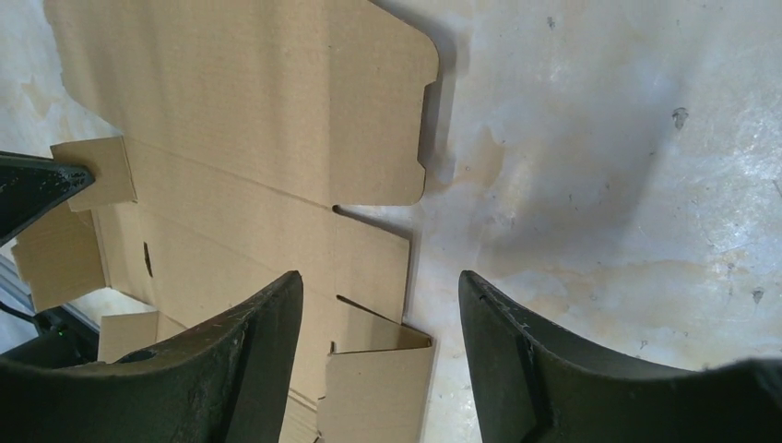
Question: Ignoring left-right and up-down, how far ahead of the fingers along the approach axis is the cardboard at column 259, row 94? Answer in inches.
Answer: Along the gripper's pointing direction, the cardboard at column 259, row 94 lies ahead of the fingertips by 3.3 in.

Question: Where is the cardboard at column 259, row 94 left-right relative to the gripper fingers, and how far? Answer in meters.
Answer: The side-to-side move that centers the gripper on the cardboard at column 259, row 94 is 0.057 m to the left.

